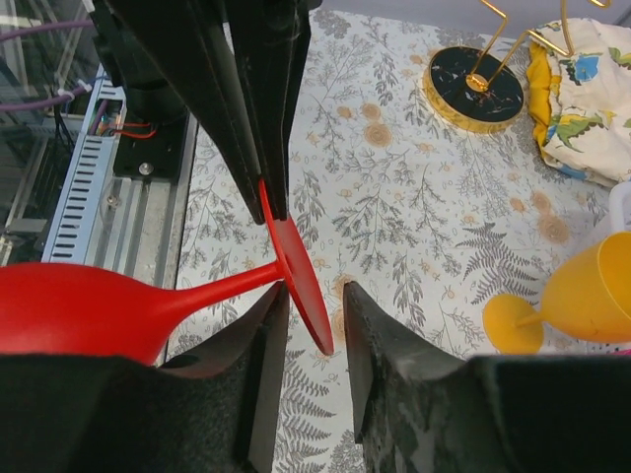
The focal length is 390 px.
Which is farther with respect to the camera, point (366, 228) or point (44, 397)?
point (366, 228)

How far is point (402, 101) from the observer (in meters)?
0.555

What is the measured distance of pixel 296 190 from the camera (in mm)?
464

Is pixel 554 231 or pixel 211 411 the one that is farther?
pixel 554 231

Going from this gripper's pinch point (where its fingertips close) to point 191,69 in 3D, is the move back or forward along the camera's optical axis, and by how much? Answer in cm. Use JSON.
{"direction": "back", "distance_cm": 4.8}

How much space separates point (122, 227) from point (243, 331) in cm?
37.0

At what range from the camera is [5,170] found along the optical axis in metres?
0.841

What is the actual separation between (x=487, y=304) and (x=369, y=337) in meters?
0.403

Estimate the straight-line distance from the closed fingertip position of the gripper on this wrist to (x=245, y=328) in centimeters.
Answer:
5.6

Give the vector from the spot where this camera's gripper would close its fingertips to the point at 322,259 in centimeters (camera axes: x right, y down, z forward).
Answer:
(0.5, 0.2, 28.4)

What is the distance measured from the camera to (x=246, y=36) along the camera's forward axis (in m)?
0.098

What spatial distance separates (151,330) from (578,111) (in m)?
0.612

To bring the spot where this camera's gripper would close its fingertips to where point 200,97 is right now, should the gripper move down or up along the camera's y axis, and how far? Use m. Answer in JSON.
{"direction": "up", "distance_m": 0.059}

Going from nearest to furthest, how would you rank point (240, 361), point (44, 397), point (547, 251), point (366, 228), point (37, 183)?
point (44, 397) → point (240, 361) → point (366, 228) → point (547, 251) → point (37, 183)

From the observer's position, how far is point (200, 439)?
4.6 cm

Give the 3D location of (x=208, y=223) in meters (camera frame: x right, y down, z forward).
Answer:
(-0.123, -0.020, 0.428)

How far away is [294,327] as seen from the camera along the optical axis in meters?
0.398

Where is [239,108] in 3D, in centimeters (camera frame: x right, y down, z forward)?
(-2.4, -4.0, 11.7)

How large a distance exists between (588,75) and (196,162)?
579 millimetres

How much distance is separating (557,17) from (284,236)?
2.615ft

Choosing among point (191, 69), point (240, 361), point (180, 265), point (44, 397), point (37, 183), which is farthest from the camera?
point (37, 183)

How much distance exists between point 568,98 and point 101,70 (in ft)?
2.110

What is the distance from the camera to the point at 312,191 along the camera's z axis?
0.467 meters

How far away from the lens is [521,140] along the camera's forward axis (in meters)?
0.566

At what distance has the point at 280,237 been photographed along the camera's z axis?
0.465 feet

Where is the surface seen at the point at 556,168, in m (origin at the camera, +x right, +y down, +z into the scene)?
(0.334, -0.103, 0.538)

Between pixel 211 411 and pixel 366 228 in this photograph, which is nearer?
pixel 211 411
